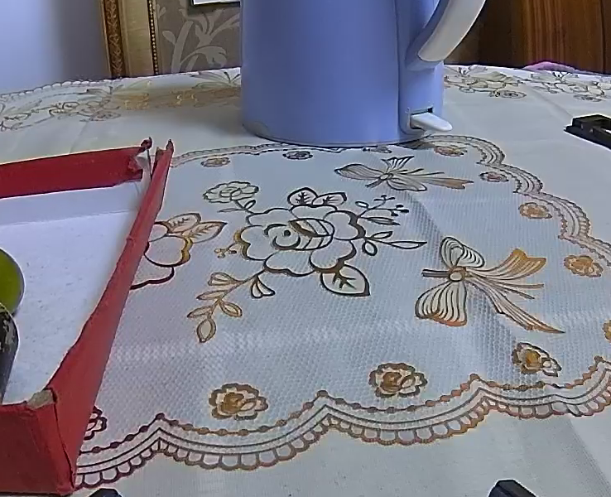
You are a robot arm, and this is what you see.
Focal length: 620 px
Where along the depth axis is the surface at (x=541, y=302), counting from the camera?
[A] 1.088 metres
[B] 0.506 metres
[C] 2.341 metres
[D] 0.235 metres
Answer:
D
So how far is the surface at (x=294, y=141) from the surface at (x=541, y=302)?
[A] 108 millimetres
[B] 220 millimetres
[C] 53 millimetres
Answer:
B
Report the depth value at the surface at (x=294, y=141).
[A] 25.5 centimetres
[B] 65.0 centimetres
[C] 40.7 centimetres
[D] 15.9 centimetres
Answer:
C
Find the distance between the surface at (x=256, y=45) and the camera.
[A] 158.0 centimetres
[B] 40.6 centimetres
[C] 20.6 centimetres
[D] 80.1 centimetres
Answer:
B
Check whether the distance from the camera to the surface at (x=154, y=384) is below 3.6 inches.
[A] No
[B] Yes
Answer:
A
